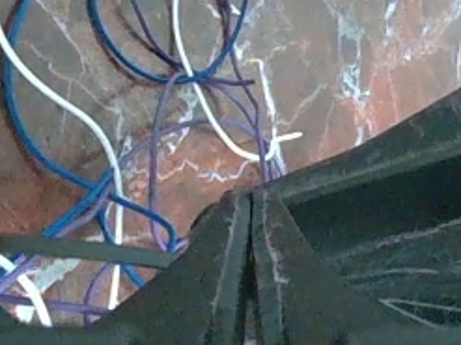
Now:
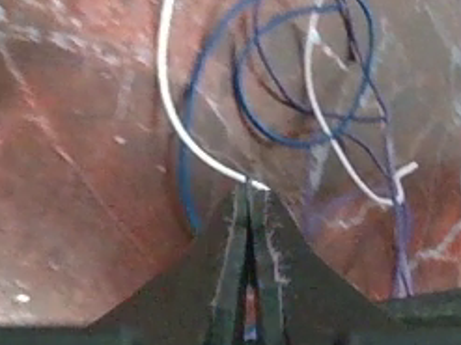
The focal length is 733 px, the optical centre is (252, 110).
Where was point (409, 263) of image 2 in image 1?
hidden
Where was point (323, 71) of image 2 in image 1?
[193, 15]
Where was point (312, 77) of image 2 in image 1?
[180, 19]
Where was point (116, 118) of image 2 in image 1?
out of view
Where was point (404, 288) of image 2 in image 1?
hidden
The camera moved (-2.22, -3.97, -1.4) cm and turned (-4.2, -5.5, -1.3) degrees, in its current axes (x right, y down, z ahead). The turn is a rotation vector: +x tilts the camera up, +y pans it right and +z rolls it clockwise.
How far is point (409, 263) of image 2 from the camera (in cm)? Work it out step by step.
Match in image 1: hidden, so can't triangulate
Depth ≈ 32.6 cm
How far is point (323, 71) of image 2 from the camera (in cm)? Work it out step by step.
Match in image 1: (193, 15)
Lens distortion: small
With the camera's turn undone = (193, 15) rotated by (4.2, 5.5, 1.3) degrees = (266, -40)
Shift in y = -40 − 71 = -111 px
Pixels from centre = -40 − 110 = -150 px
Depth = (focal length × move down − pixels from centre × move ahead) ÷ shift = (733 × (-3.97) − (-150) × (-1.4)) ÷ (-111) = (-2910.01 − 210) ÷ (-111) = -3120.01 ÷ (-111) = 28.1 cm
